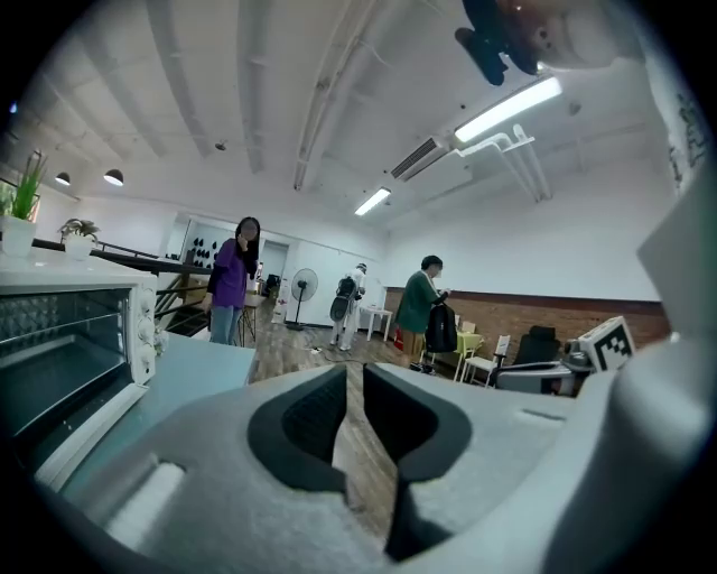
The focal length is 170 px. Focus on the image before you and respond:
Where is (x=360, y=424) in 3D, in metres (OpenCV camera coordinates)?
(0.022, 1.141, 1.108)

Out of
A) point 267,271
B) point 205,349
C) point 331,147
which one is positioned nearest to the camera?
point 205,349

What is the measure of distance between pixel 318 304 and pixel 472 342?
336.0 centimetres

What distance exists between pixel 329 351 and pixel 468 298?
8.467 feet

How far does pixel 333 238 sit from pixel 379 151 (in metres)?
2.405

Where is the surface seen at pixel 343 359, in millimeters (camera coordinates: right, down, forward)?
(-219, 1216, 2483)

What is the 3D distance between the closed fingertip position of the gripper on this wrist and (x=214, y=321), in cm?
150.7

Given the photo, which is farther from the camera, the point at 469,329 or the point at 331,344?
the point at 331,344

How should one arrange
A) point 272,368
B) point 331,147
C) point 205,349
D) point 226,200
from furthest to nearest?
point 226,200
point 331,147
point 272,368
point 205,349

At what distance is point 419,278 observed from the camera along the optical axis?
1.708 metres

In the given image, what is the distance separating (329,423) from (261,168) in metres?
4.767

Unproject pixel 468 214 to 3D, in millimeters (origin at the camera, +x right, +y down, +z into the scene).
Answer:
(2099, -1260, 2725)

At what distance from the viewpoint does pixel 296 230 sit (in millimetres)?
3937

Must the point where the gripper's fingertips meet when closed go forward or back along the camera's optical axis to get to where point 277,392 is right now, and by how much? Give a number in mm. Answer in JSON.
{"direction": "back", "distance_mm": 43}

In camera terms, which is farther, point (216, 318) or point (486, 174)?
point (486, 174)

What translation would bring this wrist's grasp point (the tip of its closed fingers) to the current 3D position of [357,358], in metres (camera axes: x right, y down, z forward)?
(0.000, 1.215, 2.527)

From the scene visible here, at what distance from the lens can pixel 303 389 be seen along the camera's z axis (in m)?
0.073

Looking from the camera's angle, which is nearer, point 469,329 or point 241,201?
point 469,329

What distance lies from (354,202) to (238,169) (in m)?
3.112

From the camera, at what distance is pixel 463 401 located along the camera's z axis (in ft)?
0.176

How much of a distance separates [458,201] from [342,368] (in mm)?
3783

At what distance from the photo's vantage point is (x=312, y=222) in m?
4.088

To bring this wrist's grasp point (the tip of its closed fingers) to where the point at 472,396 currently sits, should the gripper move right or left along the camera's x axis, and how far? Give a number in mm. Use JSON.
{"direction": "right", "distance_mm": 41}

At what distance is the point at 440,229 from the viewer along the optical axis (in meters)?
3.317

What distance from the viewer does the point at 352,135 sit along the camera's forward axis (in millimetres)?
2123

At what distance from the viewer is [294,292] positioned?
3655mm

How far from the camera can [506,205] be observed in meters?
2.080
